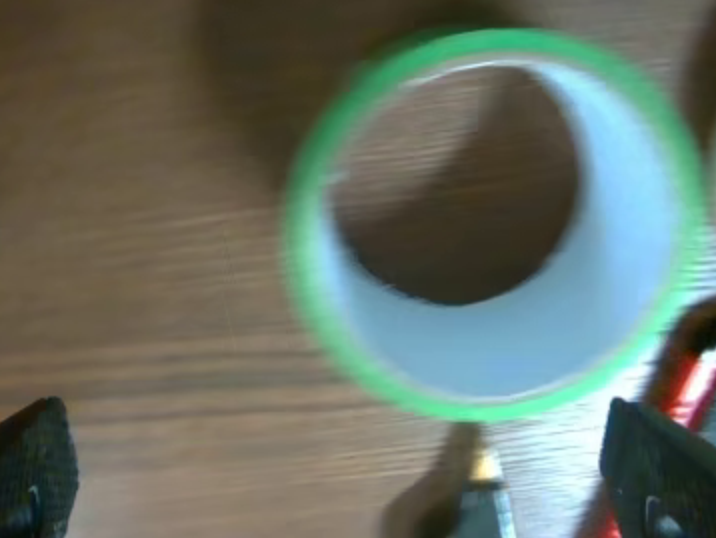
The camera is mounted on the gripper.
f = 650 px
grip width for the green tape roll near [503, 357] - 9.0 centimetres
